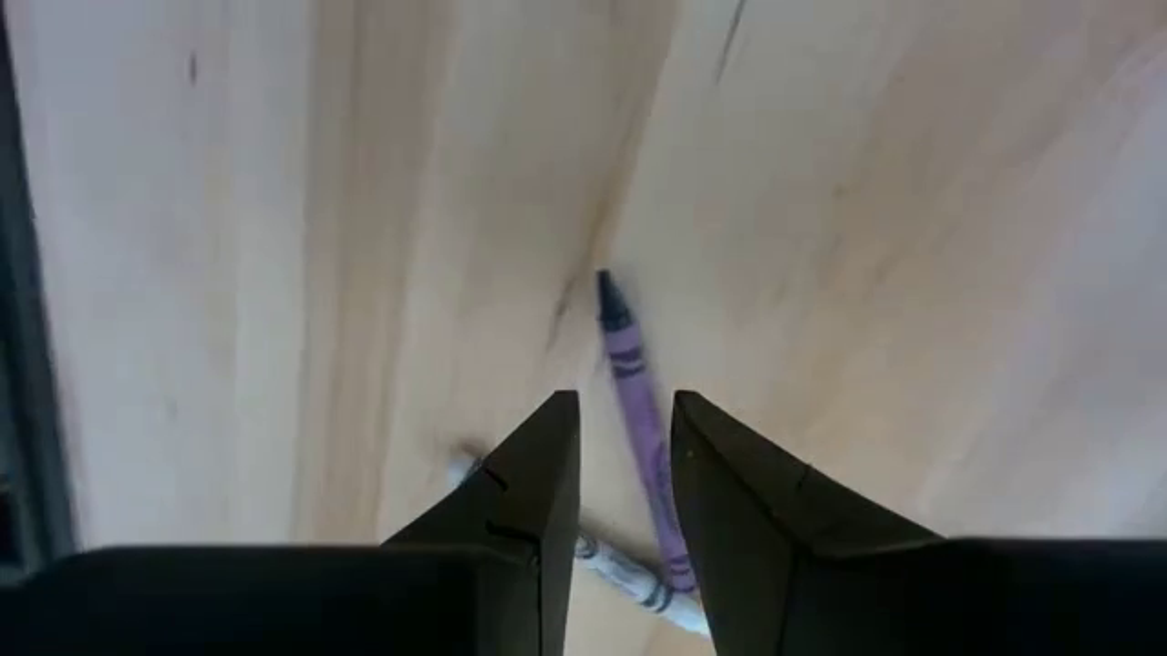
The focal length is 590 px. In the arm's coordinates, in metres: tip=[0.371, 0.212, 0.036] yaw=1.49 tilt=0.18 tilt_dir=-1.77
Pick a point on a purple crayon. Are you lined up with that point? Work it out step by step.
Purple crayon: pixel (629, 381)
Where the gripper would land: (649, 360)
Offset right in the image ≈ -0.005 m
Offset up in the image ≈ -0.005 m
Image right, in the arm's axes = (cos(yaw), sin(yaw)) = (cos(1.49), sin(1.49)) = (0.081, 0.997)
Image up, in the arm's axes = (-sin(yaw), cos(yaw)) = (-0.997, 0.081)
Move = offset right × image right + offset up × image up = -0.005 × (0.081, 0.997) + (-0.005) × (-0.997, 0.081) = (0.005, -0.005) m
New position = tip + move = (0.371, 0.212) + (0.005, -0.005) = (0.376, 0.207) m
Distance to move = √(0.005² + (-0.005)²) = 0.007 m
Lined up (within 0.02 m)? 0.007 < 0.02, so yes
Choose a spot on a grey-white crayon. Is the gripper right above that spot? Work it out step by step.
Grey-white crayon: pixel (613, 571)
Where the gripper would land: (649, 360)
Offset right in the image ≈ -0.008 m
Offset up in the image ≈ -0.066 m
Image right, in the arm's axes = (cos(yaw), sin(yaw)) = (cos(1.49), sin(1.49)) = (0.081, 0.997)
Image up, in the arm's axes = (-sin(yaw), cos(yaw)) = (-0.997, 0.081)
Move = offset right × image right + offset up × image up = -0.008 × (0.081, 0.997) + (-0.066) × (-0.997, 0.081) = (0.065, -0.013) m
New position = tip + move = (0.371, 0.212) + (0.065, -0.013) = (0.436, 0.199) m
Distance to move = √(0.065² + (-0.013)²) = 0.066 m
Lined up (within 0.02 m)? 0.066 ≥ 0.02, so no
